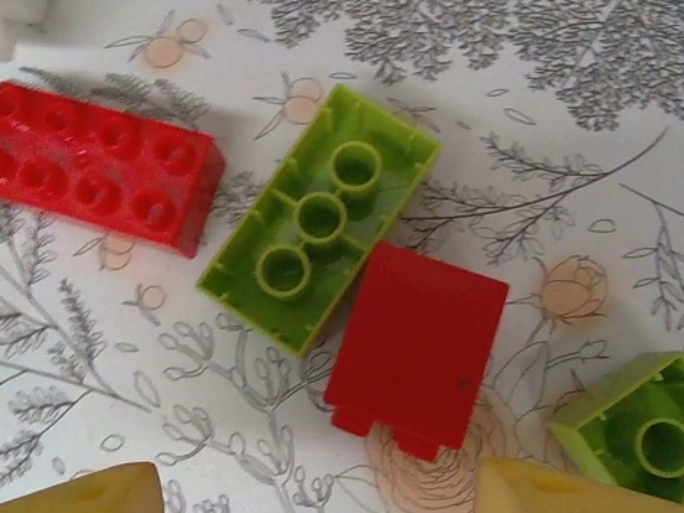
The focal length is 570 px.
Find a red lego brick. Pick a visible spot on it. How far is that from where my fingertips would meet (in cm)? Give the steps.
Where the fingertips would meet: pixel (319, 490), depth ≈ 9.3 cm
Red lego brick: pixel (100, 166), depth ≈ 15.2 cm
Forward = object depth - fingertip depth = 15.2 - 9.3 = 5.9 cm
Right of the fingertips ≈ -5.8 cm
Down from the fingertips ≈ -6.4 cm
Straight-line distance = √(forward² + right² + down²) = √(5.9² + (-5.8)² + (-6.4)²) = 10.5 cm
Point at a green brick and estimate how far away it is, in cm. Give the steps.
Location: (299, 246)
Edge pixels: (249, 322), (388, 113)
Size in pixels = √((388 - 249)² + (322 - 113)²) = 251 px
True size ≈ 6.5 cm
Depth = focal length · true size / size in pixels = 570 · 6.5 / 251 = 14.8 cm
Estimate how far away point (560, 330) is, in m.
0.155
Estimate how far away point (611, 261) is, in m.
0.157
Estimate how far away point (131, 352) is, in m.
0.161
